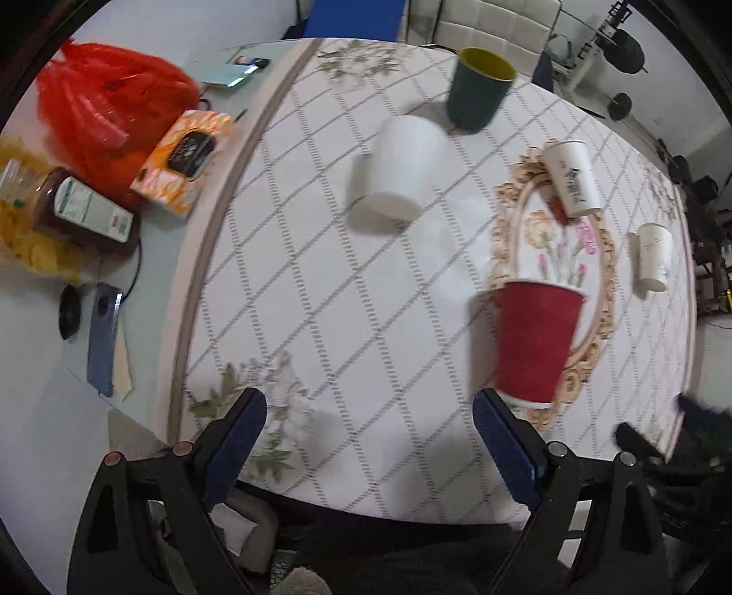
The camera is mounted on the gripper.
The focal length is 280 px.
<question>Find the real distance, not the image one, between the red paper cup near (535,341) and pixel (142,345). (Unit: m) Just the number.</question>
<answer>0.435</answer>
<question>please estimate depth for the orange box
(Unit: m) Just the number.</question>
<answer>0.237</answer>
<question>Where in the image do you see a dark green cup, and how far from the camera (in m)?</question>
<answer>(478,89), 0.218 m</answer>
